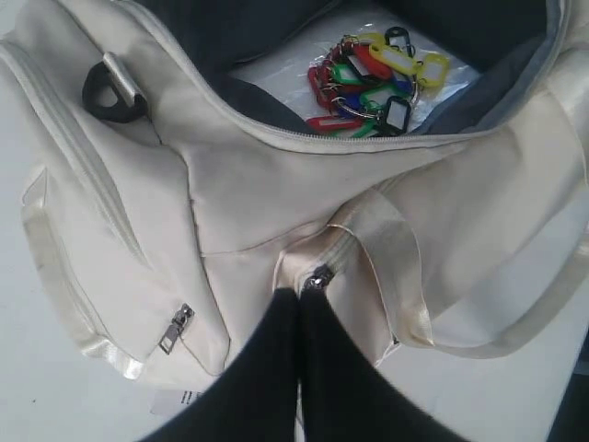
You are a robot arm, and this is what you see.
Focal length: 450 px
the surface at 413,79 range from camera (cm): 39.2
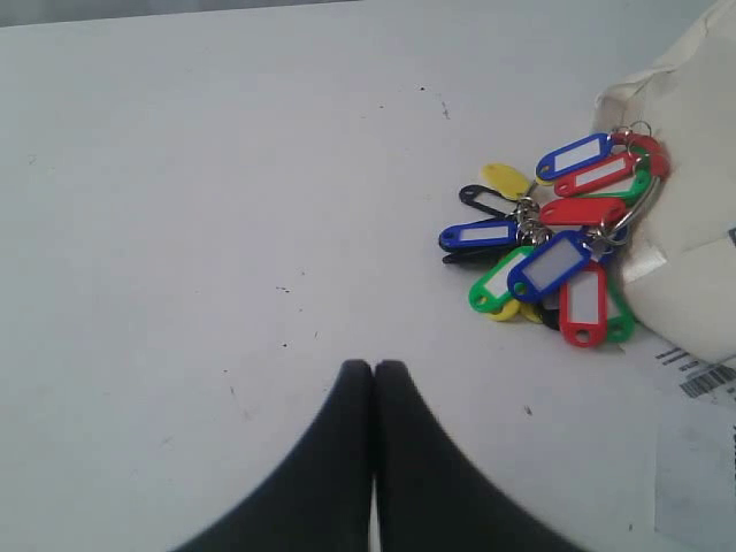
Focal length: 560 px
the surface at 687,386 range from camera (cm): 26.0
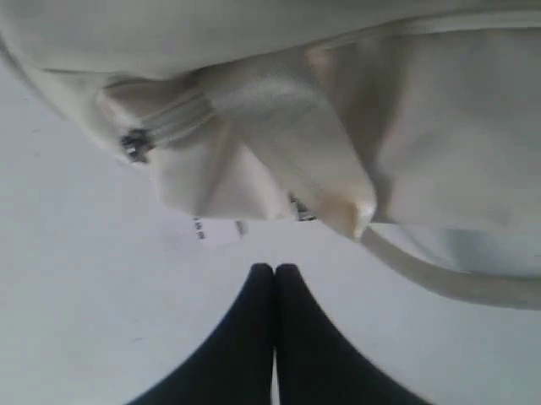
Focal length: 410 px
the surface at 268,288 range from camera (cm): 9.9
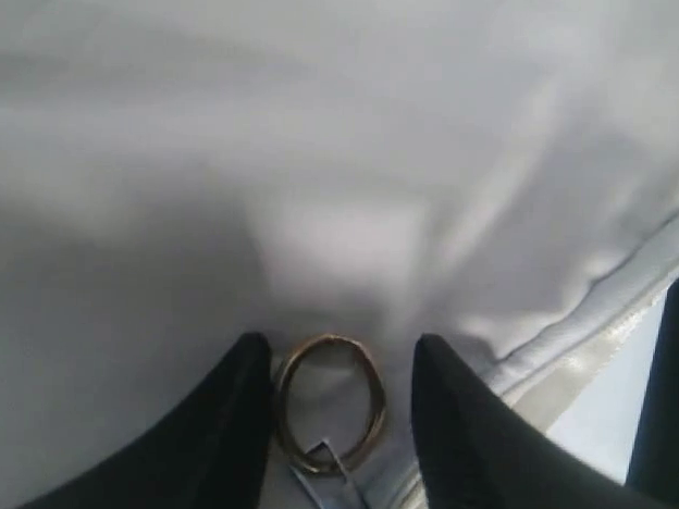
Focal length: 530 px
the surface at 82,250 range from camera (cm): 11.5
